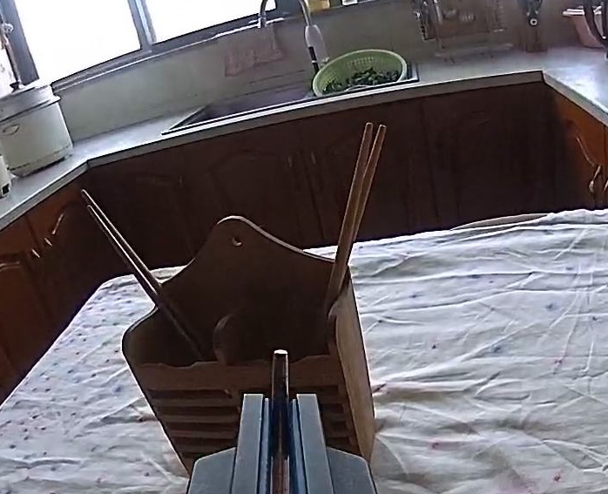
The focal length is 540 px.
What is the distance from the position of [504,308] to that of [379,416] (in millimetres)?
178

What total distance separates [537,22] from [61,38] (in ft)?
6.725

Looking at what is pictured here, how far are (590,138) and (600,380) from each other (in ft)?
2.643

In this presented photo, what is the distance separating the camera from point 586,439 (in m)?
0.327

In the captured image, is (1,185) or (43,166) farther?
(43,166)

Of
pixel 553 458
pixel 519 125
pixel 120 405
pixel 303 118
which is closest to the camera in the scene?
pixel 553 458

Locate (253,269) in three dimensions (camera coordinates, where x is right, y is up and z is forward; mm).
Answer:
(-34, -15, 360)

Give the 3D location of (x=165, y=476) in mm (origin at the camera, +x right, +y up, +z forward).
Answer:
(-110, -184, 393)

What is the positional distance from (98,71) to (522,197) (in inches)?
72.33

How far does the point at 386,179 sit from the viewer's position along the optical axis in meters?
1.500

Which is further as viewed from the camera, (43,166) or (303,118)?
(43,166)

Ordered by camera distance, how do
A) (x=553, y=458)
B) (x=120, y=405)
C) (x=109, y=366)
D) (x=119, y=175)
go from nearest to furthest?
(x=553, y=458) < (x=120, y=405) < (x=109, y=366) < (x=119, y=175)

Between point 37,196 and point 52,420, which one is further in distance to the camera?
point 37,196

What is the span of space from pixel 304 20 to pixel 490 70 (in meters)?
0.760

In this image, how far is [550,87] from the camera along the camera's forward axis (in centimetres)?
124.0

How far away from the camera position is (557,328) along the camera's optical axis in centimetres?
44.8

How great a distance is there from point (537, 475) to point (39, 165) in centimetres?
183.1

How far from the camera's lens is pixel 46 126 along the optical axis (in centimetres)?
171.0

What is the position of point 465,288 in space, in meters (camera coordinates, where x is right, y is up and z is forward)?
(0.169, -0.043, 0.543)

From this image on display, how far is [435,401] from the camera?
1.340 ft

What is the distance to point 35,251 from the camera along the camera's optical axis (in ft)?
4.519

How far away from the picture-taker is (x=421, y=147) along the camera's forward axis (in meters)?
1.437

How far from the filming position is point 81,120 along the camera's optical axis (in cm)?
222.6
